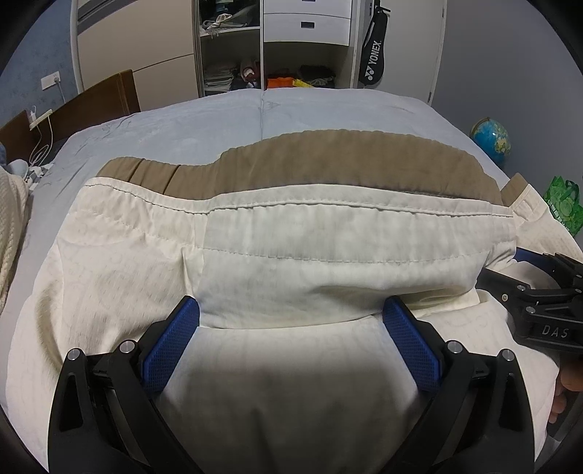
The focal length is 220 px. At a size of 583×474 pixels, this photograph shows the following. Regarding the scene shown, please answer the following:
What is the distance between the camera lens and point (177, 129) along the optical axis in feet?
1.252

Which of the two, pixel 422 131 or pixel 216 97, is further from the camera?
pixel 216 97

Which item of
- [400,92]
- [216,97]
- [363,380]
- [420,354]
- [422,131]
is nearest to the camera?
[420,354]

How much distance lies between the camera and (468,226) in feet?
0.307

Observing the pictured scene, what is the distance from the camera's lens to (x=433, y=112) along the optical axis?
20.48 inches

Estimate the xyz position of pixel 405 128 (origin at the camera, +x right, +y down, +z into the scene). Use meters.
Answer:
(0.237, -0.231, 0.384)

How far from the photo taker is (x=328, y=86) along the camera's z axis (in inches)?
52.26

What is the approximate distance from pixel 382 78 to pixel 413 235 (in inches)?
76.47

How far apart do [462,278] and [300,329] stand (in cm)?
9.5

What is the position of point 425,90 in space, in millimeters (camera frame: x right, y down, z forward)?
(1231, -1371, 1463)

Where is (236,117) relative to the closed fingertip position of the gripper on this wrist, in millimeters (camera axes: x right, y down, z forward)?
(-113, -286, 274)

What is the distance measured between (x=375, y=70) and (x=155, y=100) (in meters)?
1.574

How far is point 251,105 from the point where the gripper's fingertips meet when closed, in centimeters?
48.9

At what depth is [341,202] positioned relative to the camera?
0.100 metres

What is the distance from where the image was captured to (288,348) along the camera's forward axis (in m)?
0.106

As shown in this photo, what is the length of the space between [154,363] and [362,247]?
99 millimetres

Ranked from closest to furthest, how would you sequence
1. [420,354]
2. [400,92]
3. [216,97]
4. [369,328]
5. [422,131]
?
1. [420,354]
2. [369,328]
3. [422,131]
4. [216,97]
5. [400,92]

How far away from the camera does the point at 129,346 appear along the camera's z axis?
0.061 meters

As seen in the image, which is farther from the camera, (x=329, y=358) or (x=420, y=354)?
(x=329, y=358)

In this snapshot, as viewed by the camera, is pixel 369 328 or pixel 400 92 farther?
pixel 400 92

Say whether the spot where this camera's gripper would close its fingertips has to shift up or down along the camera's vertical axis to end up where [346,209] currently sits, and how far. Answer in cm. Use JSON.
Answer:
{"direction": "up", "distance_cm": 4.9}

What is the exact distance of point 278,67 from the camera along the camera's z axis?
4.310 feet

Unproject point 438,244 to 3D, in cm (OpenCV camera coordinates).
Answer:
(7.3, 0.2, 9.5)

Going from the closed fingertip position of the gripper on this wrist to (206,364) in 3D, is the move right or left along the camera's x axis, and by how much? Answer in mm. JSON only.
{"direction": "left", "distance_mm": 44}

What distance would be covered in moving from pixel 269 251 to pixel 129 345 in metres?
0.075

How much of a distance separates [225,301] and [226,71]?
1.653 metres

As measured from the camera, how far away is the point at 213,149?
0.988ft
